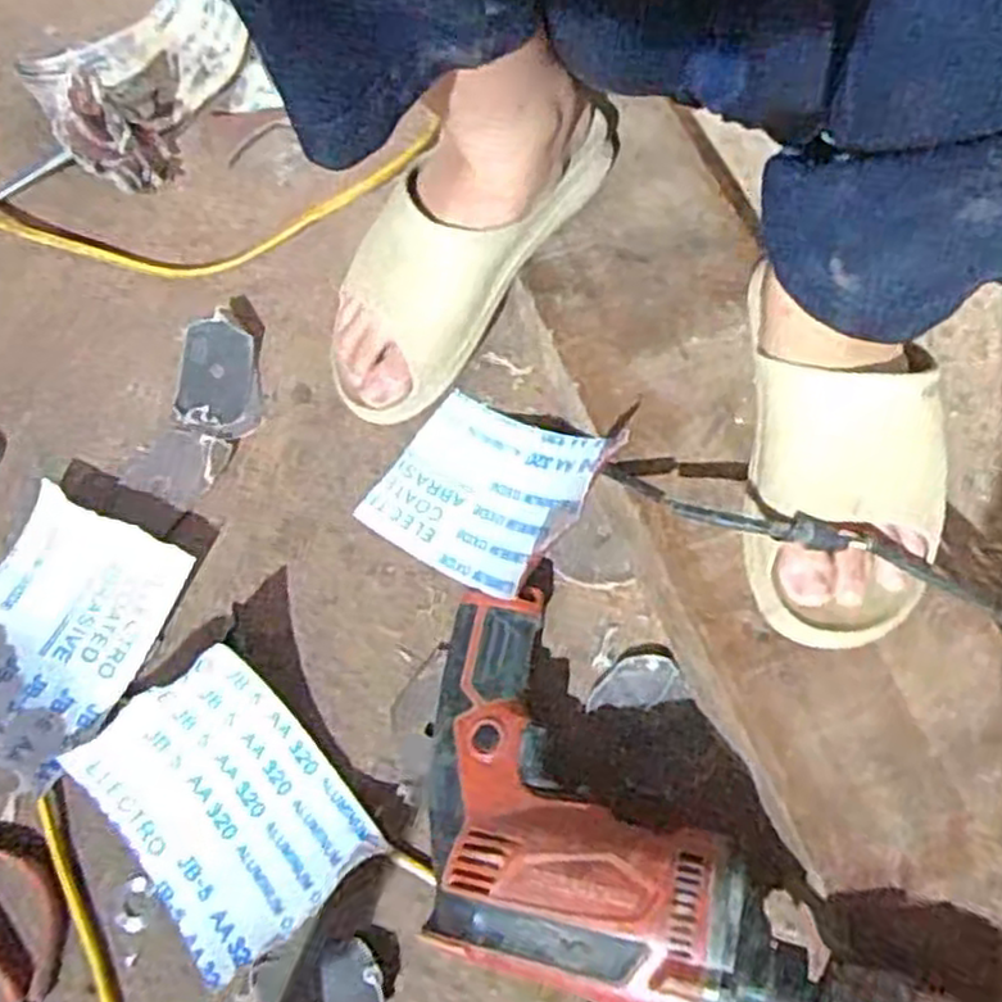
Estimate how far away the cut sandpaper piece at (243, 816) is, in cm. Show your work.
Opposite edges: (135, 694), (300, 927)
Real span ≈ 14.7 cm
Span in the image = √((300 − 135)² + (927 − 694)²) = 286 px
Focal length ≈ 900 px
Depth = focal length × real span ÷ span in the image = 900 × 14.7 ÷ 286 = 46.3 cm
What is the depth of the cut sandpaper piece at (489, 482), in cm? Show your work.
Opposite edges: (354, 515), (626, 430)
Real span ≈ 16.4 cm
Span in the image = √((626 − 354)² + (515 − 430)²) = 285 px
Depth = focal length × real span ÷ span in the image = 900 × 16.4 ÷ 285 = 51.8 cm
